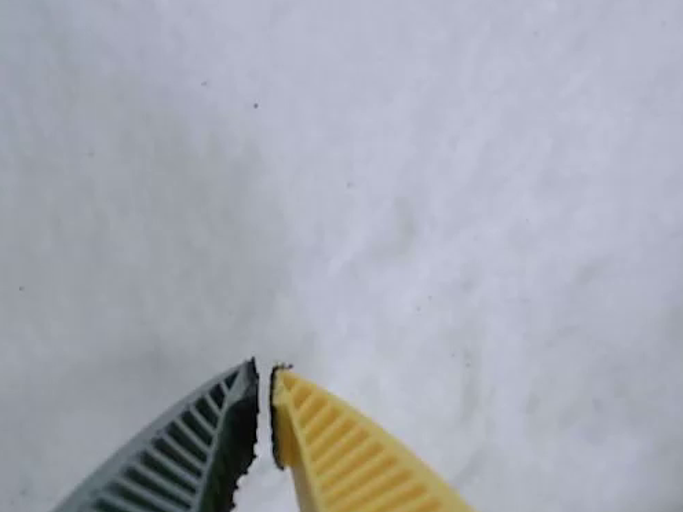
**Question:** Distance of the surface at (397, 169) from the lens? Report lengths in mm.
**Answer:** It's about 157 mm away.

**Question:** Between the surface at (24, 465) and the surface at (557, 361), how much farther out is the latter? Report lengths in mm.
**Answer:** The surface at (557, 361) is 21 mm farther back.

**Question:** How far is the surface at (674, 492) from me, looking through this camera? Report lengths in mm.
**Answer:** That's 158 mm.

